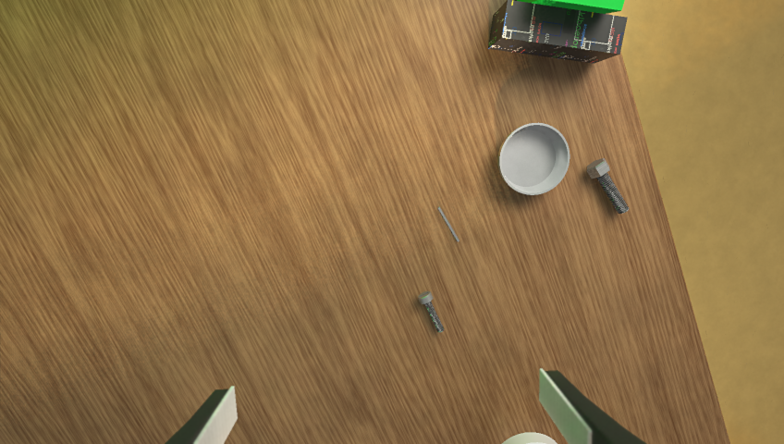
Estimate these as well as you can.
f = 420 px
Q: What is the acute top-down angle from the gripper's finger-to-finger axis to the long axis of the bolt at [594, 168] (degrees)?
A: 57
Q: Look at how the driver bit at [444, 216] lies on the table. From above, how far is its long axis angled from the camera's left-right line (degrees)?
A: 59
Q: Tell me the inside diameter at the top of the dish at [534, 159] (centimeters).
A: 6.6
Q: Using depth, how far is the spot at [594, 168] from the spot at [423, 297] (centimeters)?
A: 21.6
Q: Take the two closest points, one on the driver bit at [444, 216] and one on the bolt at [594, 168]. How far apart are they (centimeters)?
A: 14.7
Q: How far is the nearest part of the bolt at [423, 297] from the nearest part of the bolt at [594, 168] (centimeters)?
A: 20.3
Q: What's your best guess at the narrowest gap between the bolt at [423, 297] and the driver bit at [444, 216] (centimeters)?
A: 6.0
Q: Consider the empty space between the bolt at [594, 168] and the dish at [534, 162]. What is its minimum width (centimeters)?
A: 2.7
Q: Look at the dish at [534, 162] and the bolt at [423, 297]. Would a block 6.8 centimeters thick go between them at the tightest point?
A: Yes.
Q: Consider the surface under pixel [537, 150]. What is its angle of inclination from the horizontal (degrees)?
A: 0
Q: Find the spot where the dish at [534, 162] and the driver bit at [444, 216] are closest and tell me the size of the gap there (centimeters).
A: 6.9
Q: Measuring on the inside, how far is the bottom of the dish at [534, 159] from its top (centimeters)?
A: 1.8
